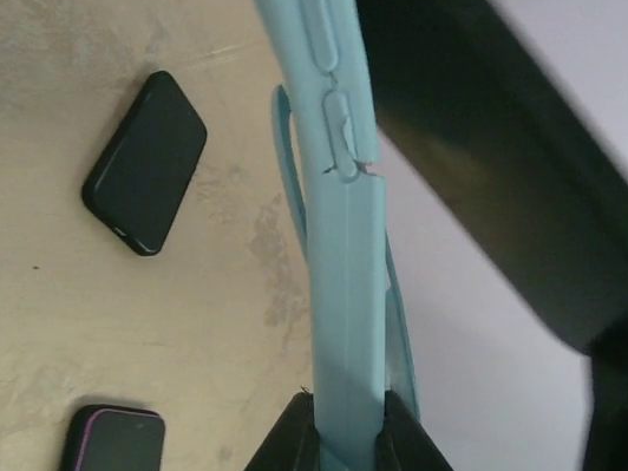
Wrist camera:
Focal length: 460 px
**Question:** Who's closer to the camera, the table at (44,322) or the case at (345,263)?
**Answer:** The case.

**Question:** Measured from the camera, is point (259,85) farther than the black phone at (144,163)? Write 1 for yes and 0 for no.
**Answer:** 1

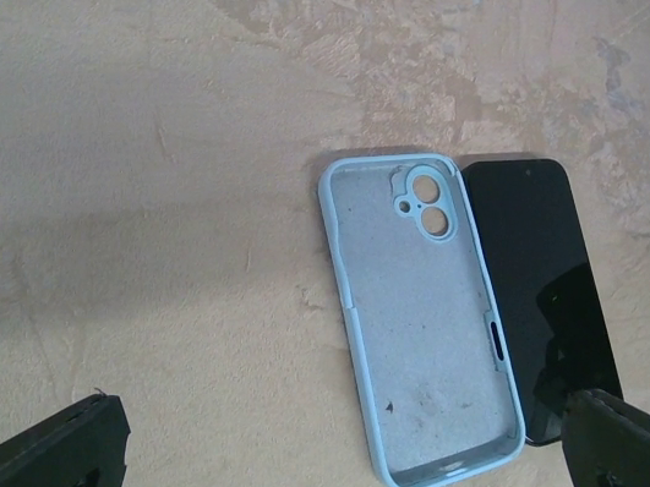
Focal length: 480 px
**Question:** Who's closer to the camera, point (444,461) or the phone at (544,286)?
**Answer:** Point (444,461).

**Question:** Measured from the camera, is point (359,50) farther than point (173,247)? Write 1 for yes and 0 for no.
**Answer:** 1

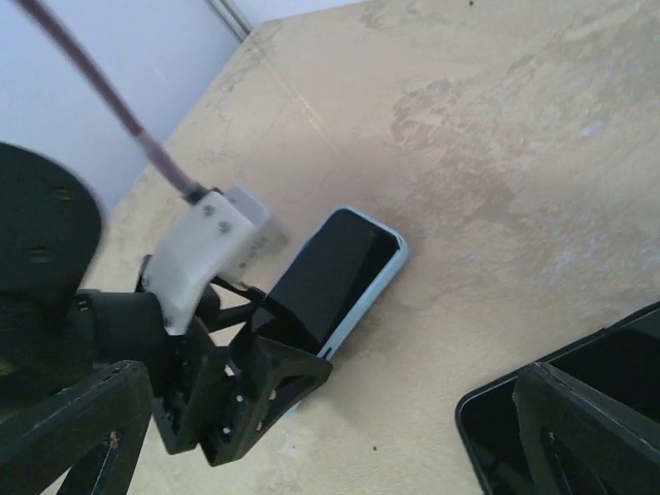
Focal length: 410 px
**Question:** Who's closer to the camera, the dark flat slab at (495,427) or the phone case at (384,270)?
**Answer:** The dark flat slab.

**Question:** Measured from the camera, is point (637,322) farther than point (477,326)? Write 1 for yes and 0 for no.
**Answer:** 0

